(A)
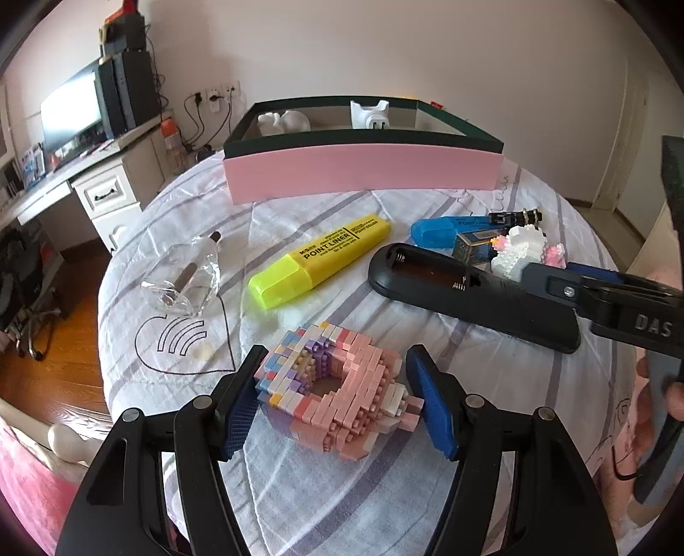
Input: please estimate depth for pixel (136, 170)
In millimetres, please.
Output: 707
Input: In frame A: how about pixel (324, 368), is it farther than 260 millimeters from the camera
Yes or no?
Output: No
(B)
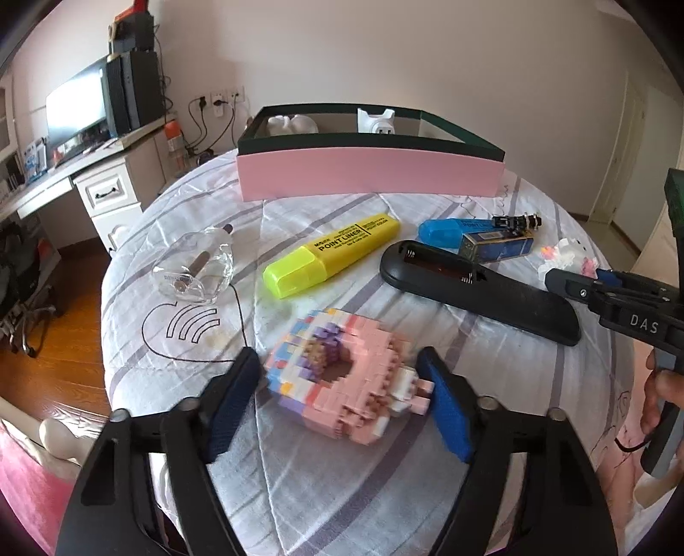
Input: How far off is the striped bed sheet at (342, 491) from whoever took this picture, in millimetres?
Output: 75
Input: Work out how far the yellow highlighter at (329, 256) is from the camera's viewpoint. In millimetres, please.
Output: 151
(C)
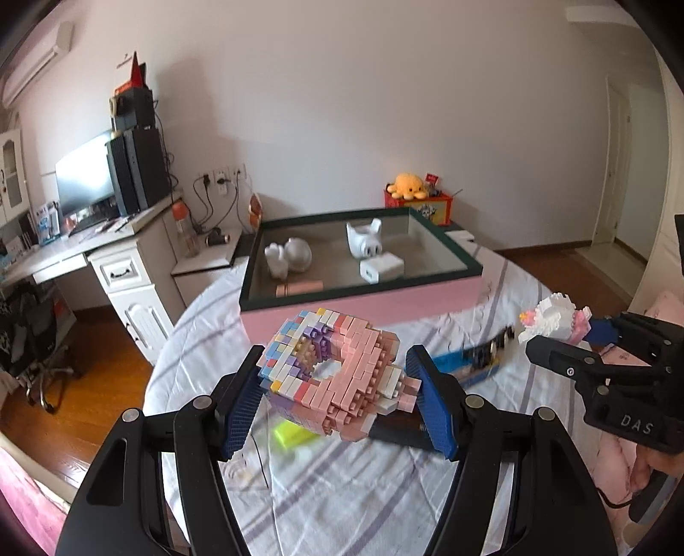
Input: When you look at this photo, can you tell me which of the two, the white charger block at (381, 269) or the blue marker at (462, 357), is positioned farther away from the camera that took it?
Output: white charger block
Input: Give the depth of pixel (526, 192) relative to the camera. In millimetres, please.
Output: 1522
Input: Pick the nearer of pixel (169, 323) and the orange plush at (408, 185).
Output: pixel (169, 323)
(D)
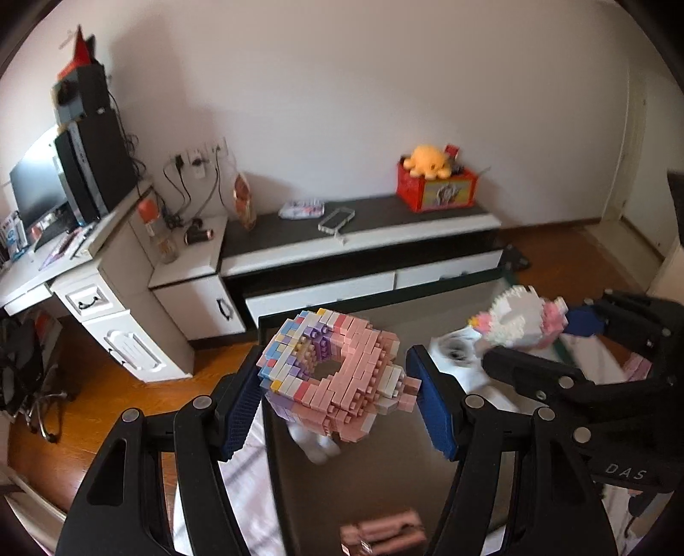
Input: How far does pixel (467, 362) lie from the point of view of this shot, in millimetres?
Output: 193
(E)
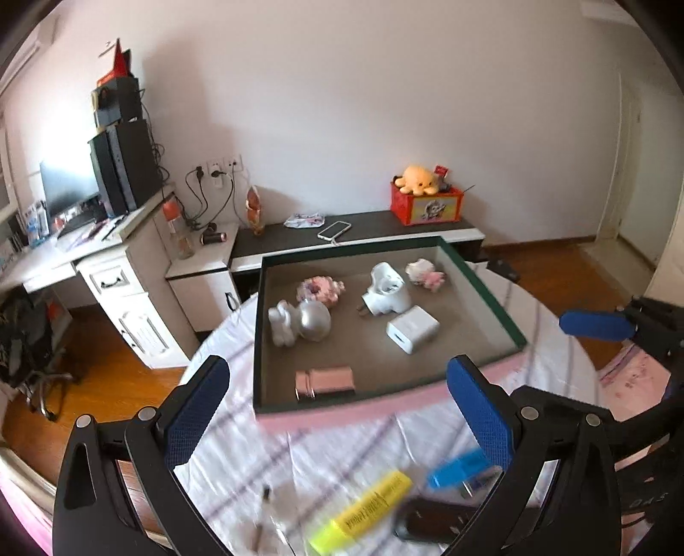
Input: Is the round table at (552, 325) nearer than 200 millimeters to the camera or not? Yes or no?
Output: No
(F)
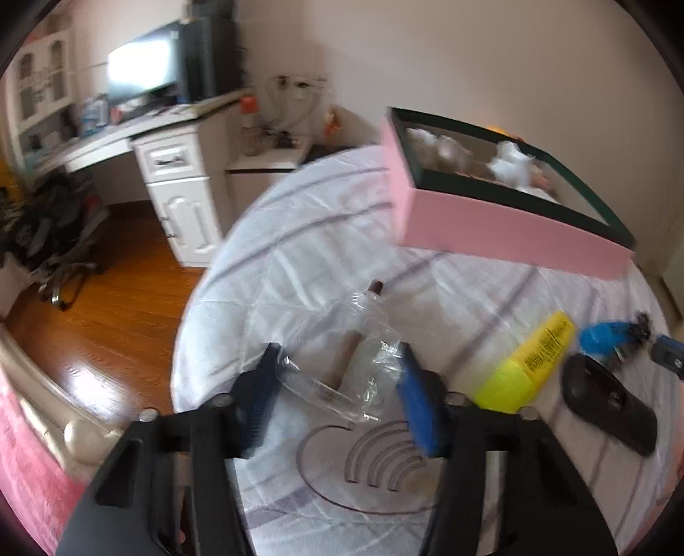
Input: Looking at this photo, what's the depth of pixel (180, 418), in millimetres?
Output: 68
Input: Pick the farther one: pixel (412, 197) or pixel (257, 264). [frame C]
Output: pixel (412, 197)
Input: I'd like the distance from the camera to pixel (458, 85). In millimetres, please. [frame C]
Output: 1090
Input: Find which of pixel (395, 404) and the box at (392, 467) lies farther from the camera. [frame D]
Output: box at (392, 467)
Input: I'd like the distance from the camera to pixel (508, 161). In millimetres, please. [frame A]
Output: 325
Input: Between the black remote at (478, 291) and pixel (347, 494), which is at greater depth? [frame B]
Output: black remote at (478, 291)
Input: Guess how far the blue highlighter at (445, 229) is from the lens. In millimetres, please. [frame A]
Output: 171
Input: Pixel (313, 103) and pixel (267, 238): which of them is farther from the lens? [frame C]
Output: pixel (313, 103)
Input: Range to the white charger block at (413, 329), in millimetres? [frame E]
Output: 290
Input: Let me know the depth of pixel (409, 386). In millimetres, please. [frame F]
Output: 92
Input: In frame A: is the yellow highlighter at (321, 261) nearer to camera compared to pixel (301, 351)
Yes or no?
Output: No
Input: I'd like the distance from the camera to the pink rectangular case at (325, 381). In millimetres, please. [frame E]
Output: 221
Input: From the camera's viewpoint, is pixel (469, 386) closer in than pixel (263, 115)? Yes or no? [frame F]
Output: Yes
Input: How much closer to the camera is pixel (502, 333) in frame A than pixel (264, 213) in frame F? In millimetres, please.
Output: 73
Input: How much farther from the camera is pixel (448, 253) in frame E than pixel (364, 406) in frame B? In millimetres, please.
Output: 294
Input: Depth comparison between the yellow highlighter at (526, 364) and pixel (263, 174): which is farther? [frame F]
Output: pixel (263, 174)
